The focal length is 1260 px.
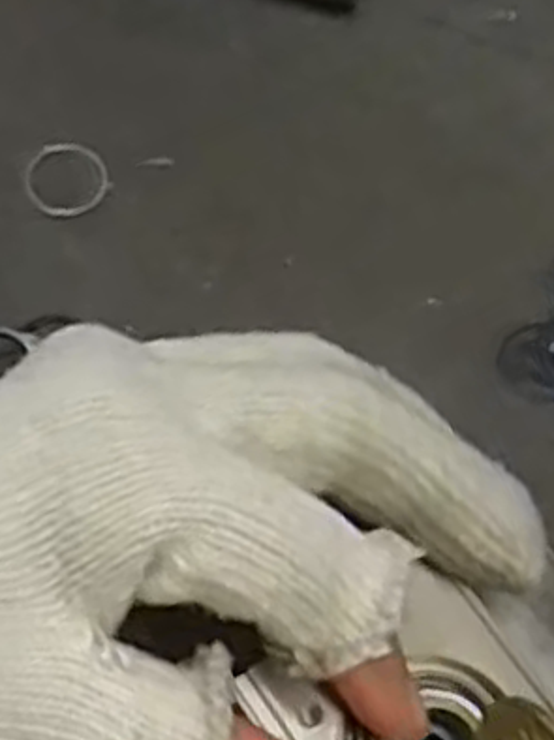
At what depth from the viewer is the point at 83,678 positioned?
0.704 feet

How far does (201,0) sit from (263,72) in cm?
3.2

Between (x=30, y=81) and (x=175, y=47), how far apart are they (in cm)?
4.4

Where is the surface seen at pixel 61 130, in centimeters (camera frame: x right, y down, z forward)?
(-6.2, -6.8, 35.7)

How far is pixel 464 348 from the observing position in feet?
1.113

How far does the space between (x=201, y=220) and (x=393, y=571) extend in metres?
0.155

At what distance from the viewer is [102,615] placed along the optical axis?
21.7 centimetres

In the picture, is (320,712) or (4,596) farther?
(320,712)

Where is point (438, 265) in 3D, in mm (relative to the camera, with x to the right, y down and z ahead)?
(44, -28, 347)

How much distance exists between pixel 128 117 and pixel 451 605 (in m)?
0.181

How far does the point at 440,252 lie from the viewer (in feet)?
1.143

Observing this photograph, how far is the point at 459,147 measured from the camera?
0.362 metres

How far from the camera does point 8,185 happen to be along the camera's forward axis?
348mm

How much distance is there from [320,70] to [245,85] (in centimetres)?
2.3

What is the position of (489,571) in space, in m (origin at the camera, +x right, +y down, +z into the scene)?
(0.040, 0.038, 0.239)

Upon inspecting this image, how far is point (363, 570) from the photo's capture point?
0.219m

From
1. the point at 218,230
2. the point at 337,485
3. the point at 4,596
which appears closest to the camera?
the point at 4,596

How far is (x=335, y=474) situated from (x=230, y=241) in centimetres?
13.2

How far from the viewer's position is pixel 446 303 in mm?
343

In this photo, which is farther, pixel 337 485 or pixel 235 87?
pixel 235 87

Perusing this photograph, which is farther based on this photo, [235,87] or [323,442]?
[235,87]

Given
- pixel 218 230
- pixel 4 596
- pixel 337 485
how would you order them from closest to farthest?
pixel 4 596
pixel 337 485
pixel 218 230

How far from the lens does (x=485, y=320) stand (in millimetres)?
342
